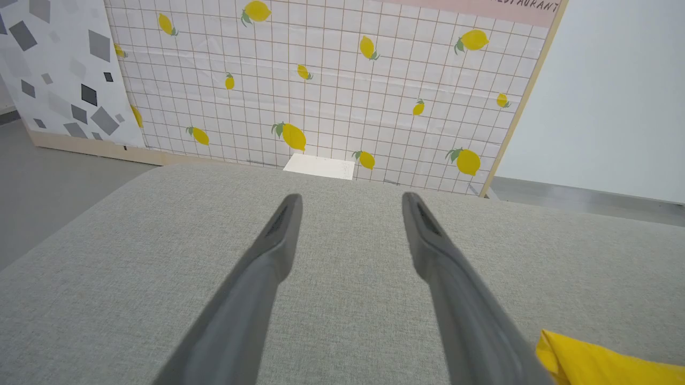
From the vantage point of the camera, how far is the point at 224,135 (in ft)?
3.048

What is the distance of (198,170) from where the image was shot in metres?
0.392

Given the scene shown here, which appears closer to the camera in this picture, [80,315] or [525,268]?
[80,315]

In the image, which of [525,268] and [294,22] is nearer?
[525,268]

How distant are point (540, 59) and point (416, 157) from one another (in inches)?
16.90

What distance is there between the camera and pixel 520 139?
0.987 m

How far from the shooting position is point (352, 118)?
839mm

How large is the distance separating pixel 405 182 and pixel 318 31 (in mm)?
552

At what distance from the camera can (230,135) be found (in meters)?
0.926

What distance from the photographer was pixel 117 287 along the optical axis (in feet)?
0.686

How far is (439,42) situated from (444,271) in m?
0.783

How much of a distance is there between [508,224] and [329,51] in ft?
2.112

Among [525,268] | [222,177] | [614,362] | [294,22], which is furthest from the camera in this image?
[294,22]

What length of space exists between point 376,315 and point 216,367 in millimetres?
177

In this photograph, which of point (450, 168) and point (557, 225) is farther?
point (450, 168)

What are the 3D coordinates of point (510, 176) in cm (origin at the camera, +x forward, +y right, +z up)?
(107.2, 70.8, 2.9)

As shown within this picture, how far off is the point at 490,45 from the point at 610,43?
1.560ft

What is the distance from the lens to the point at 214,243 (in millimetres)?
259

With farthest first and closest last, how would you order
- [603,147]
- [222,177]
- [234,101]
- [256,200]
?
[603,147]
[234,101]
[222,177]
[256,200]

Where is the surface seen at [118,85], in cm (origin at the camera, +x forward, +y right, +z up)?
(86.8, -76.4, 33.7)

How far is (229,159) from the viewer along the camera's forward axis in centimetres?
96.9

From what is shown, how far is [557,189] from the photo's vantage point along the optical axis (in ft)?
3.535

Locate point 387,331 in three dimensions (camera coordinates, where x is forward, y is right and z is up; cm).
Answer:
(19.4, 3.5, -11.2)
